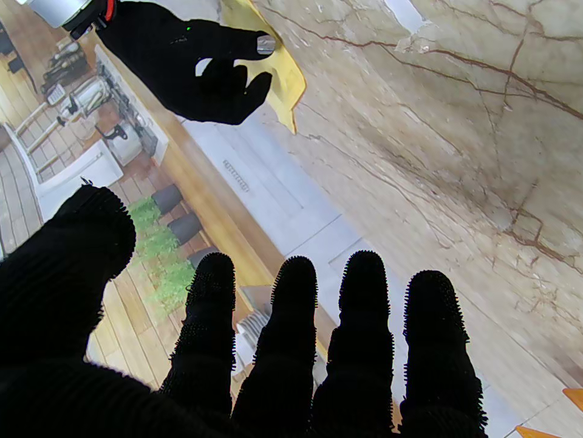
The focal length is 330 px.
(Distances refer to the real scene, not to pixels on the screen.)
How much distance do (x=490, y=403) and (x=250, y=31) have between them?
48.3 centimetres

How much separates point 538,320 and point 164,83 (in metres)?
0.330

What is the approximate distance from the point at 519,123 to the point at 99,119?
76.5 centimetres

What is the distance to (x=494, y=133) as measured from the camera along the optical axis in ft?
0.497

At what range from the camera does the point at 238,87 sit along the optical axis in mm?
332

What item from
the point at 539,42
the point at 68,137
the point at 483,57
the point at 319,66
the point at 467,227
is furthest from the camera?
the point at 68,137

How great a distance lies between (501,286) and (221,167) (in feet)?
1.593

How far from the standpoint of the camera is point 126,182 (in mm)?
635

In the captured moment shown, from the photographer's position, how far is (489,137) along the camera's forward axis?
15.6 cm

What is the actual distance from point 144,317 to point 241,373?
0.177m

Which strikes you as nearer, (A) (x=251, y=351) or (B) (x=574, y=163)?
(B) (x=574, y=163)

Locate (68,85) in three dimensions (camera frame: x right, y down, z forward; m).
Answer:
(-0.506, -0.302, 0.728)

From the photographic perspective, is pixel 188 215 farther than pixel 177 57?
Yes

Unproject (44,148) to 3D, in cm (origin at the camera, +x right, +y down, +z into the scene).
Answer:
(-54.0, -15.3, 69.5)

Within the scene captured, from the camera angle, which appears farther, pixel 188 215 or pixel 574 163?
pixel 188 215

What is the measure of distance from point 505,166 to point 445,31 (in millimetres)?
65

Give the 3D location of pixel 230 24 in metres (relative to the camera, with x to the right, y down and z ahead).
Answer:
(-0.071, -0.224, 0.387)

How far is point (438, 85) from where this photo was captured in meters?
0.162

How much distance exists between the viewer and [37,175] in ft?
2.216

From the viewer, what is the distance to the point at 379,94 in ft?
0.687

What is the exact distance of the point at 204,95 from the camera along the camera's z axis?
1.020ft

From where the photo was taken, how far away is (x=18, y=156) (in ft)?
2.299

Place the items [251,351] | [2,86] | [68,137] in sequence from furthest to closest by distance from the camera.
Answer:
[2,86] → [68,137] → [251,351]
